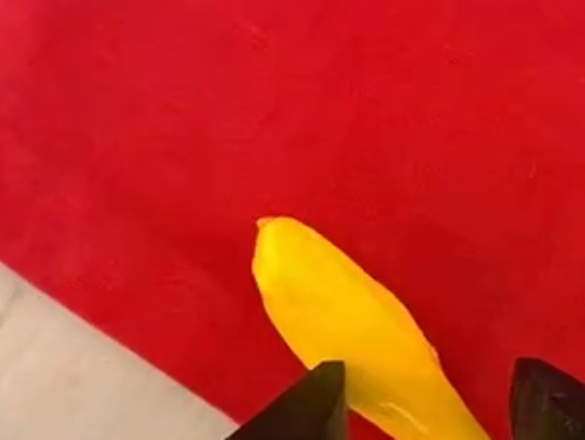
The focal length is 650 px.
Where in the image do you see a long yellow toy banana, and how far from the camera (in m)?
(378,365), 0.107 m

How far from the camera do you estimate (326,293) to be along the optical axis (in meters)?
0.111

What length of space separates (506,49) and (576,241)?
0.121 ft

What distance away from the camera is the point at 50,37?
127 millimetres

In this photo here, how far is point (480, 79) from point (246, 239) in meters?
0.051

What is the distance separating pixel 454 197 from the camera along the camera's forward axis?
0.115 meters

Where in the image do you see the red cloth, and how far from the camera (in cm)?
(306, 87), 12.0 cm

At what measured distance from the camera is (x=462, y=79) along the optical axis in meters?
0.117

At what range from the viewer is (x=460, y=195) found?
0.378 feet

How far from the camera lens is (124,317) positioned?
0.122 meters

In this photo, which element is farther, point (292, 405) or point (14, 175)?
point (14, 175)

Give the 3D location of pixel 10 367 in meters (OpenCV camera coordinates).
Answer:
(-0.052, 0.027, 0.123)

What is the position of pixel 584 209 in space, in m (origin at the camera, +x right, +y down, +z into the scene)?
(0.052, -0.002, 0.112)

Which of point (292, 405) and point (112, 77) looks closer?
point (292, 405)

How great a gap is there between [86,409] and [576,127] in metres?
0.103

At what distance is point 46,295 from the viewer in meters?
0.124

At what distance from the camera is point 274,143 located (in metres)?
0.120

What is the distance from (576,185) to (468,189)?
1.9cm
